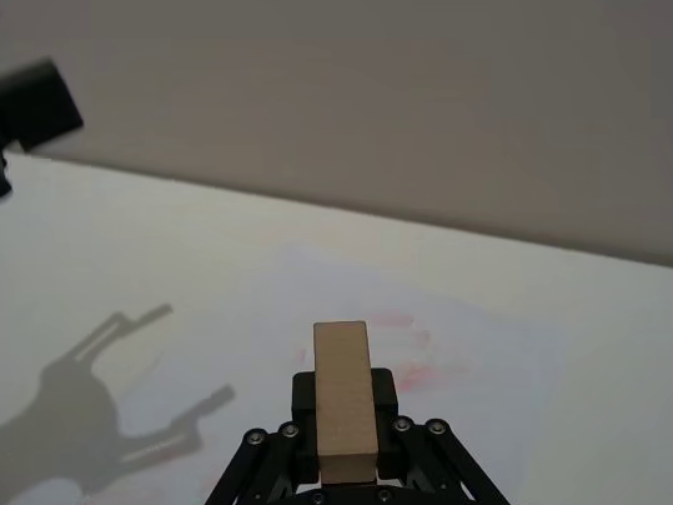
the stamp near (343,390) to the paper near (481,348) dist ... 6.8 inches
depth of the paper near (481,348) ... 11.8 inches
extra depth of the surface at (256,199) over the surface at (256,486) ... 11.9 inches
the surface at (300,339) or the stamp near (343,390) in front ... The stamp near (343,390)
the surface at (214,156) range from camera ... 17.8 inches
